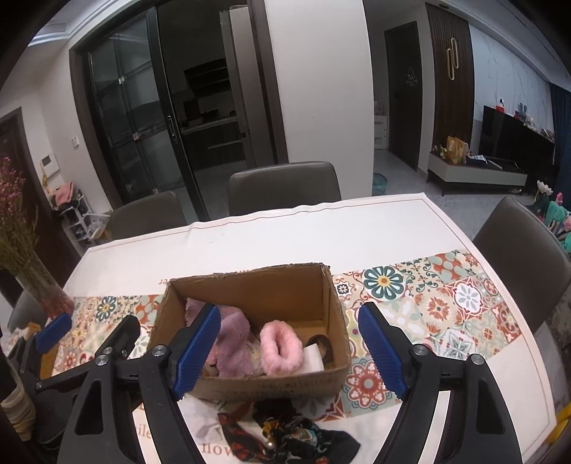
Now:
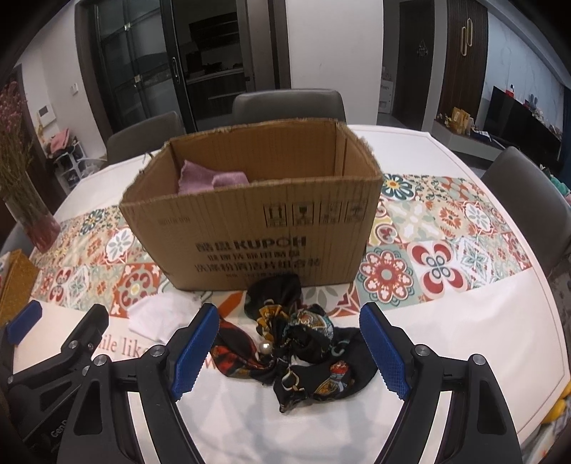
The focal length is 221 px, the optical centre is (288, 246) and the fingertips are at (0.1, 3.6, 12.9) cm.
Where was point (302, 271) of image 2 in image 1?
[295, 392]
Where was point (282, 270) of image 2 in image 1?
[279, 391]
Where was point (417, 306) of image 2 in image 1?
[393, 408]
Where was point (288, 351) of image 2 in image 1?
[286, 449]
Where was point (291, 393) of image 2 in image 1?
out of view
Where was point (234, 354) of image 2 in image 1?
[247, 450]
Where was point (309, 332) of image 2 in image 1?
[298, 443]
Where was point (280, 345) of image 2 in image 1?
[280, 445]
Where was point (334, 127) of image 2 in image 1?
[320, 271]
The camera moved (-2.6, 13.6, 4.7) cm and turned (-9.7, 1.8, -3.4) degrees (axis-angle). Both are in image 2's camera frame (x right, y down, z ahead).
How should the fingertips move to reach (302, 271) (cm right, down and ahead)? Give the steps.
Same point in image 1: (295, 392)
Lens distortion: too large to triangulate
Depth ≈ 23.9 cm
Right of the camera = (x - centre x) · depth / focal length = (302 - 288) · 23.9 / 221 = 1.5 cm
Down from the camera = (y - centre y) · depth / focal length = (271 - 246) · 23.9 / 221 = 2.7 cm
Offset = (right, down, depth) - fingertips = (1.5, 2.7, 23.9) - (0.1, 3.6, 12.9) = (1.4, -0.9, 11.0) cm
Between the fingers? no
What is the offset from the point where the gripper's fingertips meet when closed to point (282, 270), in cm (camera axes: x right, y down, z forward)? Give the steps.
Same point in image 1: (279, 391)
Lens distortion: too large to triangulate
Depth ≈ 23.4 cm
Right of the camera = (x - centre x) · depth / focal length = (282 - 288) · 23.4 / 221 = -0.6 cm
Down from the camera = (y - centre y) · depth / focal length = (270 - 246) · 23.4 / 221 = 2.5 cm
Offset = (right, down, depth) - fingertips = (-0.6, 2.5, 23.4) - (0.1, 3.6, 12.9) = (-0.7, -1.1, 10.5) cm
Between the fingers? no
